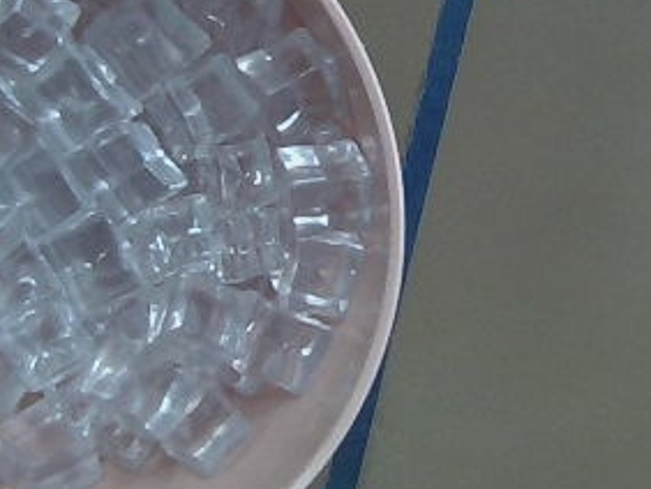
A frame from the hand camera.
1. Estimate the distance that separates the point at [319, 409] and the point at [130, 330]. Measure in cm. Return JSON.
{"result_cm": 6.1}
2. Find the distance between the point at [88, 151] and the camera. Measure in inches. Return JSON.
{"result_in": 12.3}
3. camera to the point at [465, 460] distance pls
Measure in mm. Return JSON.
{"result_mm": 368}
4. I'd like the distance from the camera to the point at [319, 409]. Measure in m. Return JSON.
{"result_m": 0.302}
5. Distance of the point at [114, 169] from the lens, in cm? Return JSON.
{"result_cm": 31.3}
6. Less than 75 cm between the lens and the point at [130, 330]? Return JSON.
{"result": true}
